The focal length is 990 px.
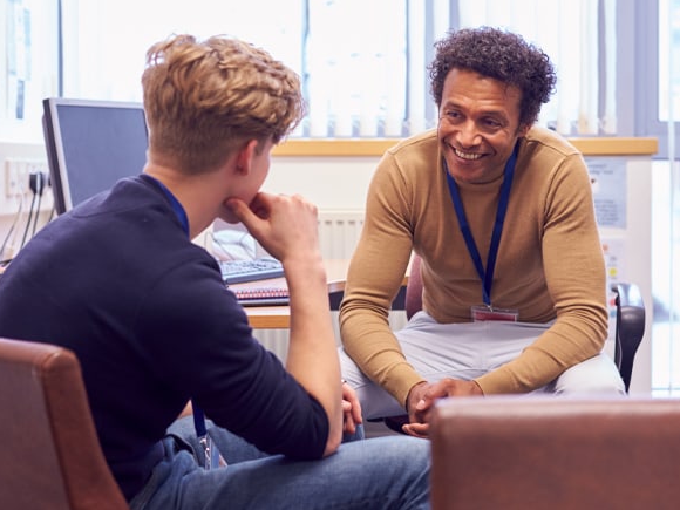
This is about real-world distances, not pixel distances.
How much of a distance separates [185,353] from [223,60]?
398 mm

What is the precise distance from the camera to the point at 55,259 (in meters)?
1.20

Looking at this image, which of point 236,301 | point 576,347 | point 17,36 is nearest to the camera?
point 236,301

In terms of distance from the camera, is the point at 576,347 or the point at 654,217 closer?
the point at 576,347

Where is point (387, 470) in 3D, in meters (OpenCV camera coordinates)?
(0.06, 0.27, 1.25)

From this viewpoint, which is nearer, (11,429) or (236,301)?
(11,429)

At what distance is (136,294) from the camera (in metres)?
1.15

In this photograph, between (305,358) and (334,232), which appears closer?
(305,358)

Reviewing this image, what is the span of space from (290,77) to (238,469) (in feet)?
1.77

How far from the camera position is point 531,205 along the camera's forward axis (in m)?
2.10

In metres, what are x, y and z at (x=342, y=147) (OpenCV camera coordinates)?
(0.01, -0.37, 3.38)

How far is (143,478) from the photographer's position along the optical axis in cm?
125

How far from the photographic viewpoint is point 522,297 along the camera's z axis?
7.19ft

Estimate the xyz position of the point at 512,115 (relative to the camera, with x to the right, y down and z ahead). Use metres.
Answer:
(0.37, -0.29, 2.10)

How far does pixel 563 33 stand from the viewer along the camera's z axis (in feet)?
11.0

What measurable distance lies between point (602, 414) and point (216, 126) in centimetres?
69

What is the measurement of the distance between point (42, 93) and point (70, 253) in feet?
7.55

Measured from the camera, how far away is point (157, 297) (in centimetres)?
115

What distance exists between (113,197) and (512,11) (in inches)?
92.7

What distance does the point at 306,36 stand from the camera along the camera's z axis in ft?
11.2

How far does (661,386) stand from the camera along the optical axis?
346 cm

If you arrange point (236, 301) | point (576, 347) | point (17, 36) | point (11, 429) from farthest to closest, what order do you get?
point (17, 36) > point (576, 347) > point (236, 301) > point (11, 429)

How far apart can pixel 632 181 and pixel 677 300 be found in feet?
1.46
